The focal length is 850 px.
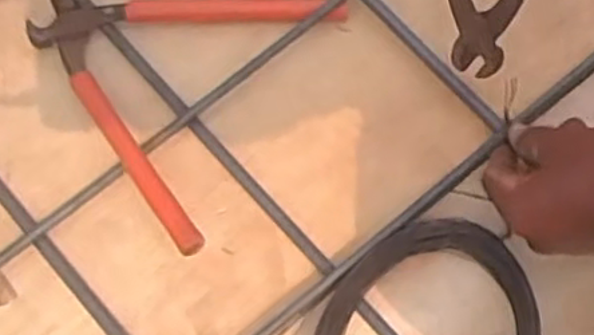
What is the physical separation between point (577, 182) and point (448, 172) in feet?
0.343

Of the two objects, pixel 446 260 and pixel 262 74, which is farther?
pixel 262 74

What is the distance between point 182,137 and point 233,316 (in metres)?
0.128

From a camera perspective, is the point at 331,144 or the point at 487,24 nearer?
the point at 487,24

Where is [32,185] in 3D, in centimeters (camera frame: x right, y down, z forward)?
(-17.7, 1.2, 59.6)

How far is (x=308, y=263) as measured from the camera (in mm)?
557

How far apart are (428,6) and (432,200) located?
0.154 metres

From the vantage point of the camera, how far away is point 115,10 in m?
0.617

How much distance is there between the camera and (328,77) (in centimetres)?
60.5

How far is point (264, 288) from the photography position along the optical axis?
55.5cm

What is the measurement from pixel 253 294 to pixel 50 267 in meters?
0.131

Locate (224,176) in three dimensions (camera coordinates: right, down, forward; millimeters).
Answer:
(-48, 6, 582)

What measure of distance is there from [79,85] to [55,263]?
117 mm

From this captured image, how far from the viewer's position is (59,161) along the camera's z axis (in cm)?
59.7

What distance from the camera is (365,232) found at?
563 millimetres

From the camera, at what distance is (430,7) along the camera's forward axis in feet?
2.022

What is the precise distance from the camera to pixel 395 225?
0.550m

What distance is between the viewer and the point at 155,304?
55.8 cm

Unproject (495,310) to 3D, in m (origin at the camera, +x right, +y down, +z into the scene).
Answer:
(0.130, 0.093, 0.546)

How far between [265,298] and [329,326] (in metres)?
0.048

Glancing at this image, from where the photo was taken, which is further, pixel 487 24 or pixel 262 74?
pixel 262 74
